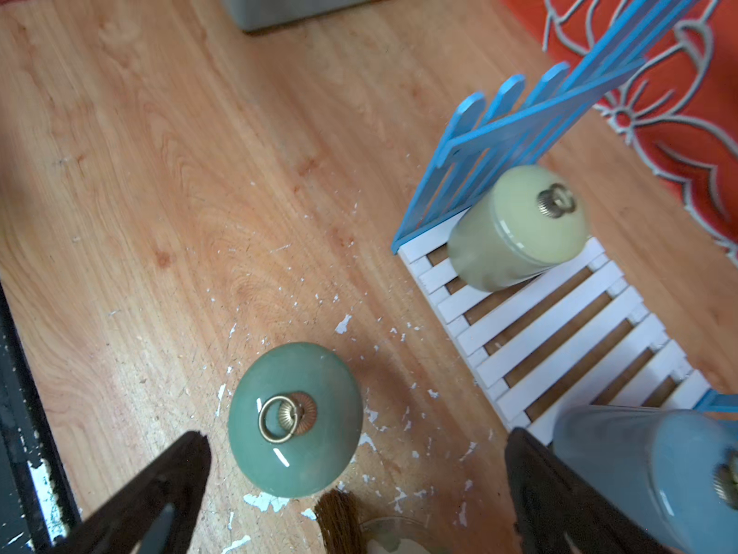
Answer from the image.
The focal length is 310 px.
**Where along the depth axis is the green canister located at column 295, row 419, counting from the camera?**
17.0 cm.

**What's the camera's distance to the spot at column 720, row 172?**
42.3 cm.

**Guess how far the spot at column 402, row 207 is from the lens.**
34.7 cm.

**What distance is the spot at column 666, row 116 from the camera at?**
44.0 cm.

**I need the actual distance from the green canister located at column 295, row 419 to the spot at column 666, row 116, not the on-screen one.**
59.4 cm.

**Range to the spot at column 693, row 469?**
19.9 cm.

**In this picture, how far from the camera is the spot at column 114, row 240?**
27.2 cm.

